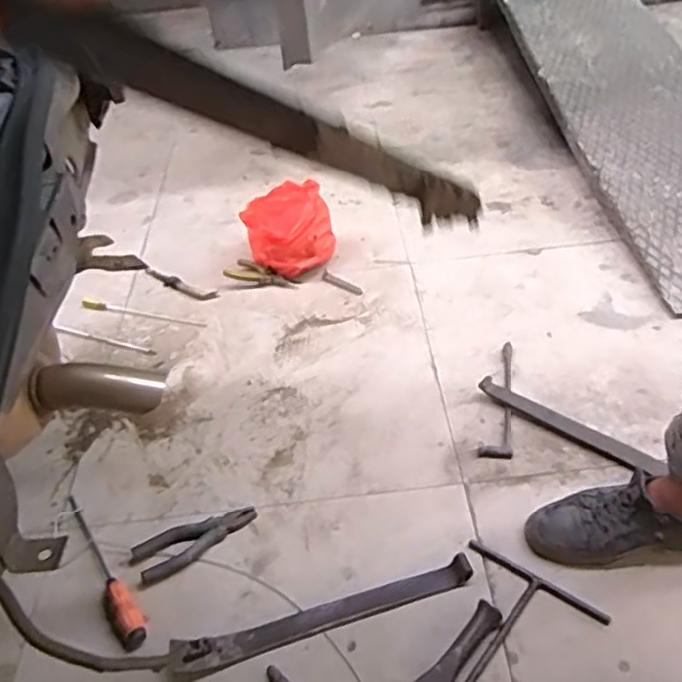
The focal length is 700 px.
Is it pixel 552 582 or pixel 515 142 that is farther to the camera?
pixel 515 142

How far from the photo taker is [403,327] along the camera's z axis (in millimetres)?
1302

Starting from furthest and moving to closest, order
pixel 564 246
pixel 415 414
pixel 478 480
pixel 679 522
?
pixel 564 246 > pixel 415 414 > pixel 478 480 > pixel 679 522

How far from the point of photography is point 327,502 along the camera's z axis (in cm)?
99.7

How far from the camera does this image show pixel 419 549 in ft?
2.996

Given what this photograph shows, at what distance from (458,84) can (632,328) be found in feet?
4.064

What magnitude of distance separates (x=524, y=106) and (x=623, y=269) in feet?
2.738

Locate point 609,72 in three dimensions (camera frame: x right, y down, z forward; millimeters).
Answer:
(719, -718, 1865)

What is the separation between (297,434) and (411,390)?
20.7 cm

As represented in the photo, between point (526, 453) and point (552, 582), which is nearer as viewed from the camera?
point (552, 582)

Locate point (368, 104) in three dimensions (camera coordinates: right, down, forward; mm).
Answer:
(85, -727, 2164)

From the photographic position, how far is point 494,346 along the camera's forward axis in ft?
4.028

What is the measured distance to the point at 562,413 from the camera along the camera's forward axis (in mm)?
1084

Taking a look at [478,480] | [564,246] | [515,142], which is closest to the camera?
[478,480]

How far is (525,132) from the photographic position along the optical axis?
188.7 centimetres

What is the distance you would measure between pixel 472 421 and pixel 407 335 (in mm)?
251

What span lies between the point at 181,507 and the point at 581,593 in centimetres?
56.3

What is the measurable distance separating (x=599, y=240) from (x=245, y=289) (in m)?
0.746

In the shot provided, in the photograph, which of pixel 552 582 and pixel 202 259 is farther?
pixel 202 259

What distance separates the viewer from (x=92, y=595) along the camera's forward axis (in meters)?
0.912

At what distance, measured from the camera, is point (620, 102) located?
175.4cm

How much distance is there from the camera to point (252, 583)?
912 millimetres

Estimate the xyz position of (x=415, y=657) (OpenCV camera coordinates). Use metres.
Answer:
(0.087, 0.371, 0.800)
